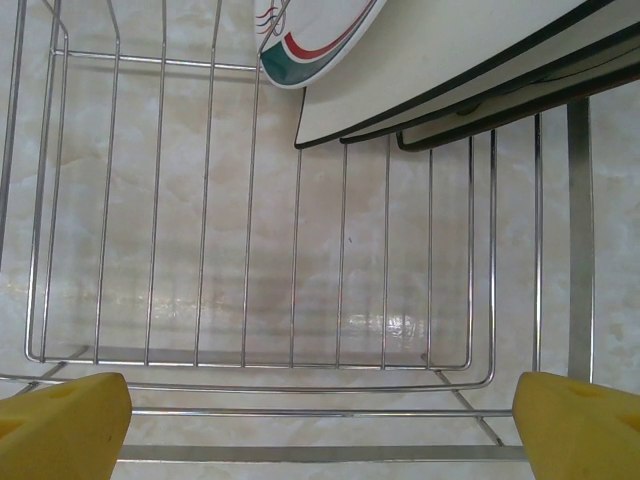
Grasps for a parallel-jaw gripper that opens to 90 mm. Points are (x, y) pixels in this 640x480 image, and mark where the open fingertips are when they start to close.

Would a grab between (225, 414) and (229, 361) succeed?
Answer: Yes

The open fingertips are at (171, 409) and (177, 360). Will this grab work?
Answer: Yes

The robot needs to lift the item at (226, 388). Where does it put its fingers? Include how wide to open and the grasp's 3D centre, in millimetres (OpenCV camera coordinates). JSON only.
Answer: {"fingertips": [[222, 407], [225, 368]], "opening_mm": 26, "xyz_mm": [-65, 98, 267]}

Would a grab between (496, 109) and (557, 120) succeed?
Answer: No

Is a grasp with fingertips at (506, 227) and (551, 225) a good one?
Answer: Yes

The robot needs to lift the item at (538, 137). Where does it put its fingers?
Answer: [[513, 243], [544, 242]]

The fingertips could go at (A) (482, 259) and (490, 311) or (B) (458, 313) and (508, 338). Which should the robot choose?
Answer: B

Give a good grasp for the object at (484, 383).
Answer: [[468, 275], [505, 291]]

